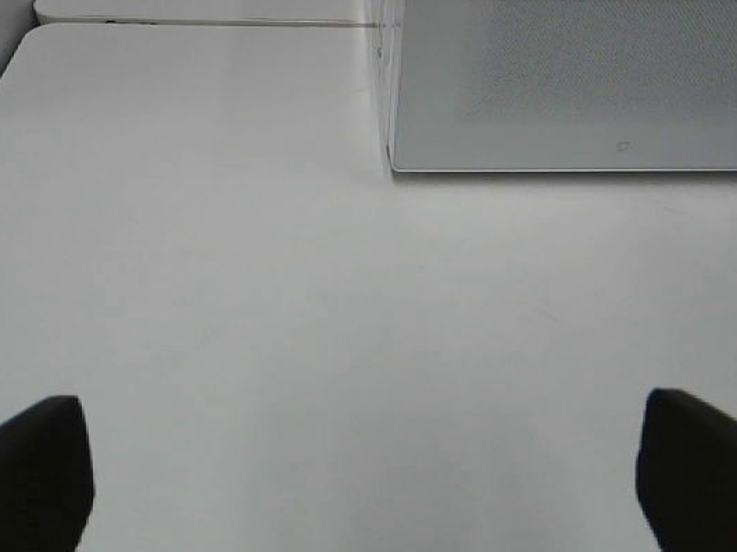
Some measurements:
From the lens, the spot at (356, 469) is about 0.39 m away.
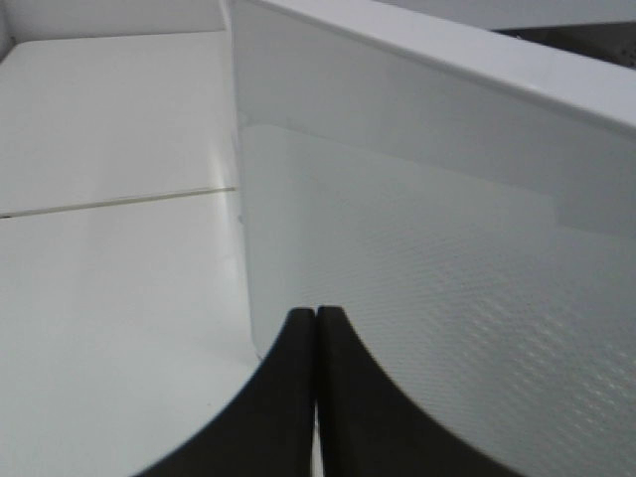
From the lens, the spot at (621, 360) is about 0.12 m away.
